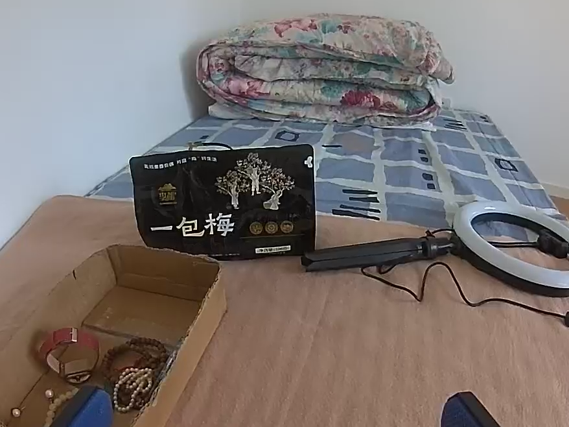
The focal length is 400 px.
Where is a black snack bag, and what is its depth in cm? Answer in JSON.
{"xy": [221, 204], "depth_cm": 50.4}
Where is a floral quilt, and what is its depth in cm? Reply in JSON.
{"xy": [325, 69], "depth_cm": 102.4}
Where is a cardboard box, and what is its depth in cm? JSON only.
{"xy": [127, 291], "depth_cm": 47.9}
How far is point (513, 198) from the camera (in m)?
0.722
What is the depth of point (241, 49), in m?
1.017
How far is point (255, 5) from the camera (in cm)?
134.5
